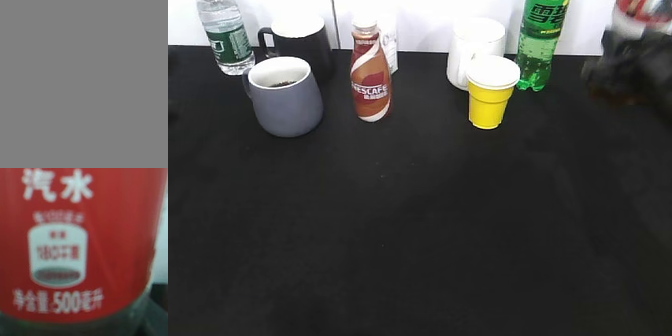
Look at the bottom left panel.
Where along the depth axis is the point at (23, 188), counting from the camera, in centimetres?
5.2 cm.
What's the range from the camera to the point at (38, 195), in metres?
0.053 m.
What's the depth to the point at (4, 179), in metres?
0.052 m.
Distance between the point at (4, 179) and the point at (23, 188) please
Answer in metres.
0.004 m.
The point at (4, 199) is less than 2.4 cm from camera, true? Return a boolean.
False
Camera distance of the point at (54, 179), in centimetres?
5.2 cm.
